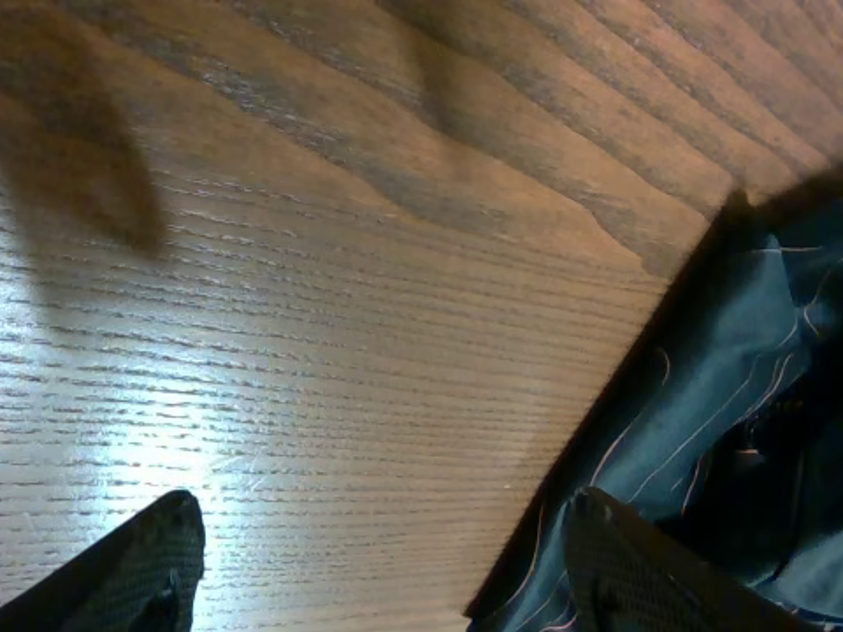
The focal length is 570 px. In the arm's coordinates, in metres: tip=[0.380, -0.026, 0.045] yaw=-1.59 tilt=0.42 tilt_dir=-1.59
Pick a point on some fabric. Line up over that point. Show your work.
Fabric: at (796, 341)
Where the gripper would land: (290, 360)
Error right in the image ≈ 0.171 m
Error up in the image ≈ -0.019 m (measured in the arm's xy plane; from this camera angle, the point appears above the landing spot)
Image right, in the arm's axes = (cos(yaw), sin(yaw)) = (cos(-1.59), sin(-1.59)) = (-0.019, -1.000)
Image up, in the arm's axes = (-sin(yaw), cos(yaw)) = (1.000, -0.019)
Move = error right * image right + error up * image up = 0.171 * (-0.019, -1.000) + (-0.019) * (1.000, -0.019) = (-0.022, -0.171) m
Target = tip + move = (0.380, -0.026) + (-0.022, -0.171) = (0.358, -0.197) m
Distance to move = sqrt((-0.022)^2 + (-0.171)^2) = 0.172 m
Lined up to begin with (within 0.02 m)? 0.172 >= 0.02, so no
